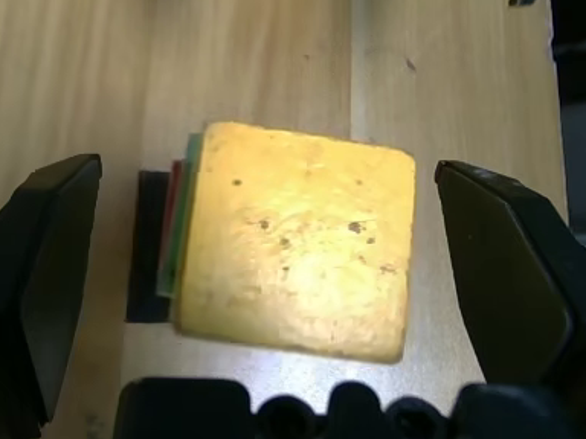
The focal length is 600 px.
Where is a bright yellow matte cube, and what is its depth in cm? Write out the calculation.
Location: (296, 255)
Opposite edges: (190, 226), (410, 259)
Span in the image = sqrt((410 - 190)^2 + (259 - 226)^2) = 222 px
True span: about 3.9 cm
Distance from the camera = focal length * true span / span in the image = 600 * 3.9 / 222 = 10.5 cm
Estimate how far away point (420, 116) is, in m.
0.246
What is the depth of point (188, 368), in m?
0.213
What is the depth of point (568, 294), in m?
0.081
